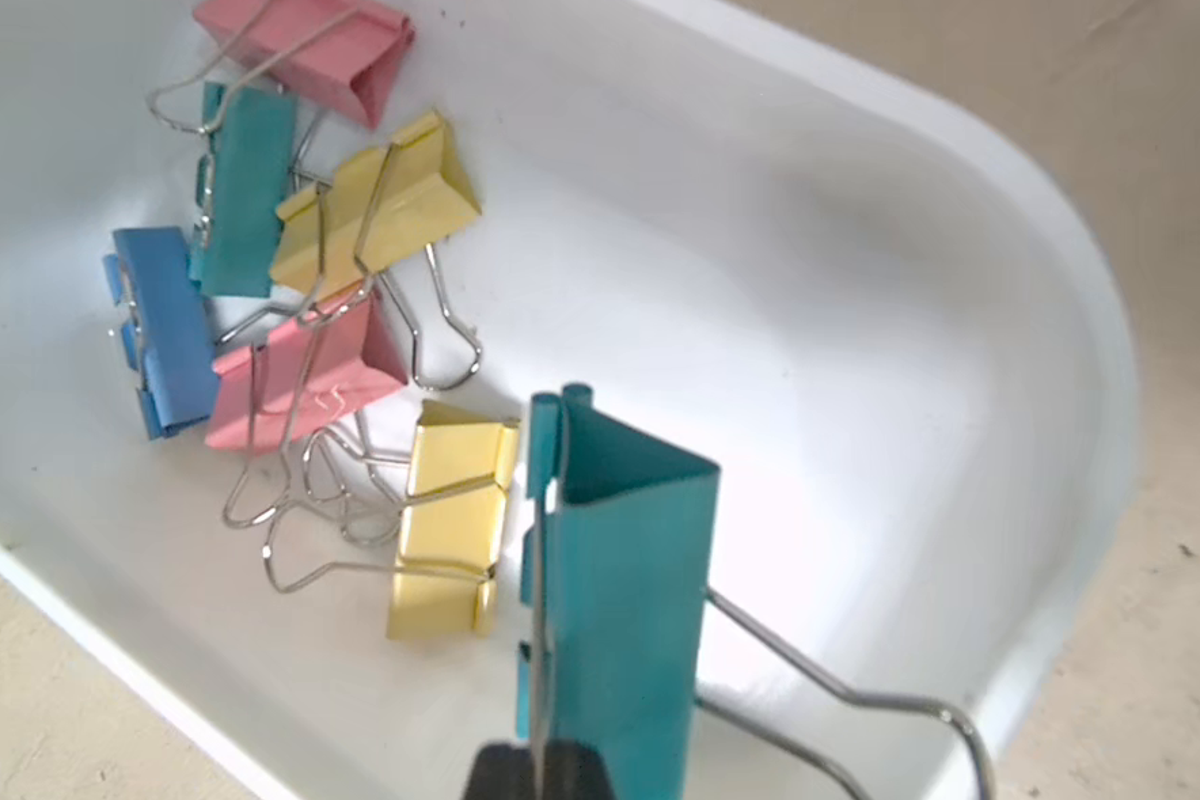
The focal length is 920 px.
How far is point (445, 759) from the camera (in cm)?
19.9
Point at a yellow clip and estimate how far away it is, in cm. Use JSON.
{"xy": [466, 447], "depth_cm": 22.3}
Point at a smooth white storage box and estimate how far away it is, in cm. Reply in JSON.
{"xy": [764, 243], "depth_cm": 21.1}
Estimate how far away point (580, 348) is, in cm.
22.7
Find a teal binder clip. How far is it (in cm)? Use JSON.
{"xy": [258, 118], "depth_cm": 23.9}
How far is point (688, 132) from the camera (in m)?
0.217
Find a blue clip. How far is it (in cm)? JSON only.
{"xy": [150, 266], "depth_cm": 24.5}
